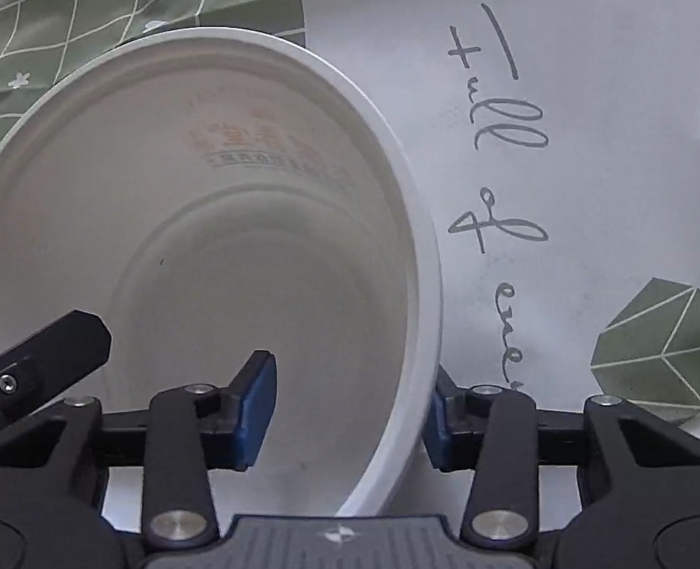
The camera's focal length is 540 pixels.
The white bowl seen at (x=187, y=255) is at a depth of 178 mm.
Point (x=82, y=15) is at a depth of 260 mm.
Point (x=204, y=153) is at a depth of 160 mm.
